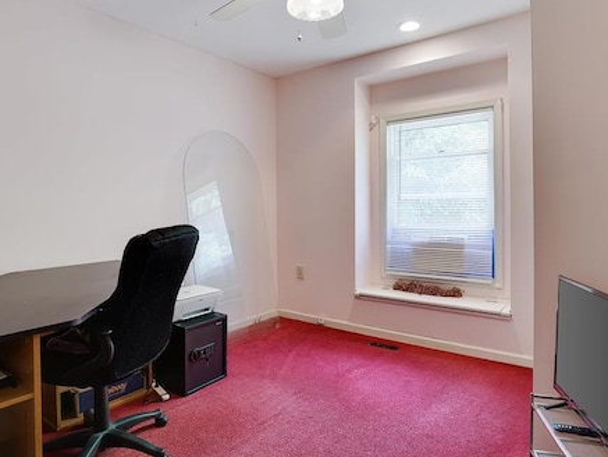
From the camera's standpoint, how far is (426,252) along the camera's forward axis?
350 centimetres

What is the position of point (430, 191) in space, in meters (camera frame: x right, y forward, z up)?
(1.10, 3.45, 0.33)

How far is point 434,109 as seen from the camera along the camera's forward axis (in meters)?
3.39

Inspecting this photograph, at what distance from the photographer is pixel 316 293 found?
153 inches

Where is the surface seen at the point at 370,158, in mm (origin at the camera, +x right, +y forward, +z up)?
(636, 3762, 676)

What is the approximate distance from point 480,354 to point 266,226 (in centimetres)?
217

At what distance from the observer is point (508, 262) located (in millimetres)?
3128

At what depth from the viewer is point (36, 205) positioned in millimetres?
2370

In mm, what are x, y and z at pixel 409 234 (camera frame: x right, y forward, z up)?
(949, 3583, -48)

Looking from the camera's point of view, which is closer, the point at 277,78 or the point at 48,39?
the point at 48,39

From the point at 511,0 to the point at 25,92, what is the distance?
308 centimetres

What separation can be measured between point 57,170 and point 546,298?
9.00ft

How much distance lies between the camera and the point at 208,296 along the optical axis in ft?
8.84

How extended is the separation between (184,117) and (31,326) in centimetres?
224

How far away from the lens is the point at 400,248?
3650mm

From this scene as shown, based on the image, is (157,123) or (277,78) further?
(277,78)

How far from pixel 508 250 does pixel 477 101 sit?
1214 millimetres

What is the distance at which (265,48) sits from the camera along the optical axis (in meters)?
3.26

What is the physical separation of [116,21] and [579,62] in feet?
9.15

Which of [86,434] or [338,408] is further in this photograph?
[338,408]

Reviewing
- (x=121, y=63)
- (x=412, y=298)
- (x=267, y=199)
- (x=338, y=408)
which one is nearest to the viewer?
(x=338, y=408)

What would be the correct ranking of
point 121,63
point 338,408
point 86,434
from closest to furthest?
point 86,434, point 338,408, point 121,63

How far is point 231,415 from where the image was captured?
223cm
